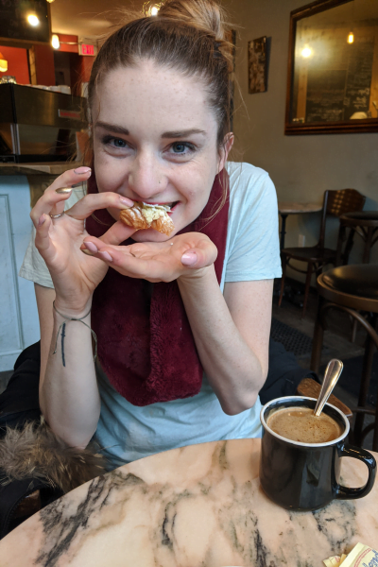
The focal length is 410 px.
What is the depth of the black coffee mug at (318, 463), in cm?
52.9
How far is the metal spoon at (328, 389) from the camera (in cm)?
63.5
